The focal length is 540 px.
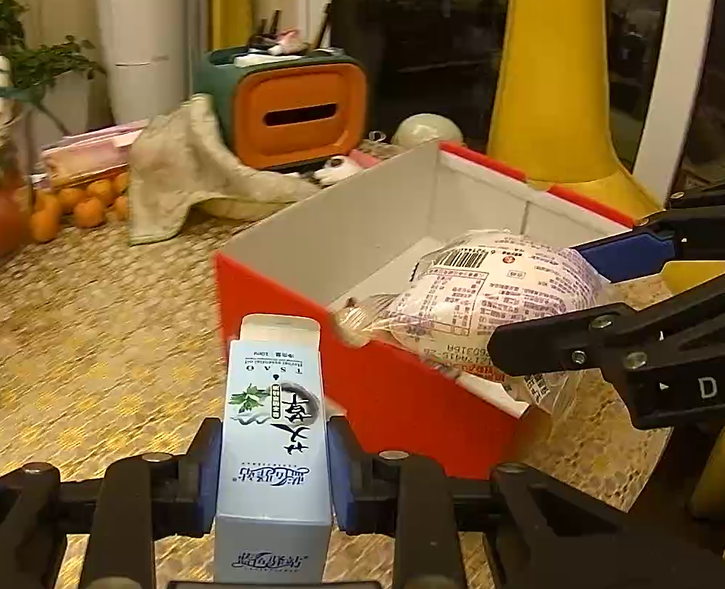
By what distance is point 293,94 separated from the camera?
24.11 inches

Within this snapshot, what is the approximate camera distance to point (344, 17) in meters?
1.665

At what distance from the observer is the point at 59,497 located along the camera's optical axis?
0.082 m

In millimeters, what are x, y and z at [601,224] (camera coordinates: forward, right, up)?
(441, 210, 60)

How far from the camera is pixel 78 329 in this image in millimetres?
414

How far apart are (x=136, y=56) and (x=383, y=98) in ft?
4.071

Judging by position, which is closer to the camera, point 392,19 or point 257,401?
point 257,401

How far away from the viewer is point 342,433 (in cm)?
12.9

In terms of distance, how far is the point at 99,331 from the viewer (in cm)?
41.7

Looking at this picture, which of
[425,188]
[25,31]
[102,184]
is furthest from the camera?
[25,31]

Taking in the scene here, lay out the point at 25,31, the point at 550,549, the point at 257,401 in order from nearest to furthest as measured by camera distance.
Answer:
the point at 550,549, the point at 257,401, the point at 25,31

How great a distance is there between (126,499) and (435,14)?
8.865ft

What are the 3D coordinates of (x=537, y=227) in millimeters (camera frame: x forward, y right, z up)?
(485, 163, 61)

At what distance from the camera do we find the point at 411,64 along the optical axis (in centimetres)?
244.6

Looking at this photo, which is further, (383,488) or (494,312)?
(494,312)

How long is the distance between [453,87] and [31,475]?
2862 mm

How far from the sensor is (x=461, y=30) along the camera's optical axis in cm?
253.2

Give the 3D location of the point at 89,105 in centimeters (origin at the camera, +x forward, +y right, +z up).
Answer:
(156.6, -88.5, 64.1)

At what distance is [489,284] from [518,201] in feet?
1.065

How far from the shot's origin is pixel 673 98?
970 millimetres

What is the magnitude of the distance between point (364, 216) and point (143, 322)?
0.207 metres

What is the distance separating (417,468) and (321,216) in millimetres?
322
